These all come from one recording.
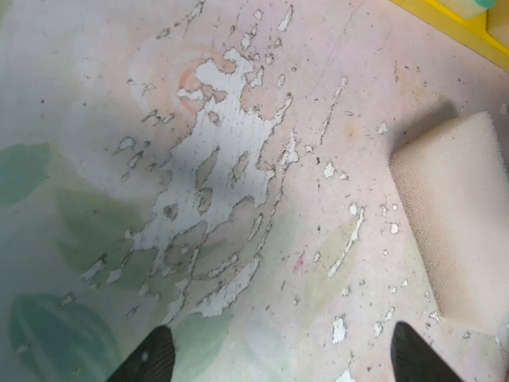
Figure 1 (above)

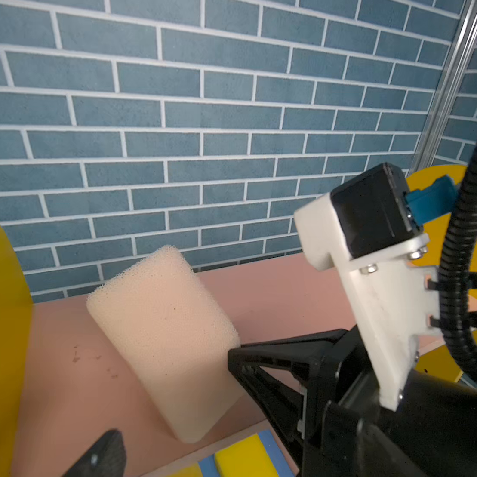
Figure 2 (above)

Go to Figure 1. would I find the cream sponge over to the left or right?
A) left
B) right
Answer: B
